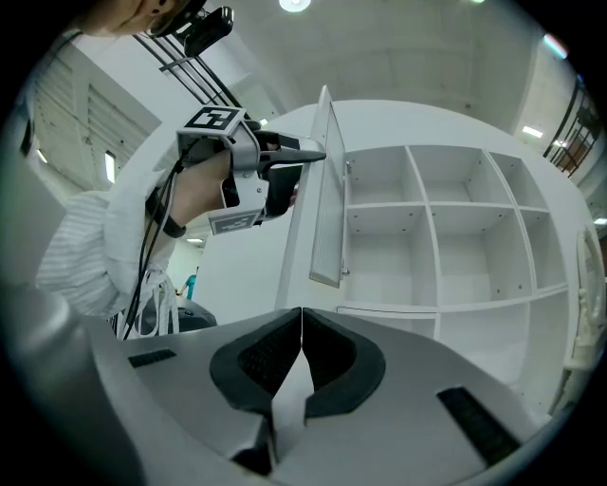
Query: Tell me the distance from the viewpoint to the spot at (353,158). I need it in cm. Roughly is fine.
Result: I'd estimate 59cm.
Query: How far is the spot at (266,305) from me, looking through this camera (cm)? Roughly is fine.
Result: Approximately 73cm.
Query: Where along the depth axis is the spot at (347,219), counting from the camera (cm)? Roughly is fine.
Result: I'd say 50cm.
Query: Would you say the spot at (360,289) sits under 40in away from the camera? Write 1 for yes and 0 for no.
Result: 1
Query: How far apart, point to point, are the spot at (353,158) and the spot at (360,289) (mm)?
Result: roughly 583mm
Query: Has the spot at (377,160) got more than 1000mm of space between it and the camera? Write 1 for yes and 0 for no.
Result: 0
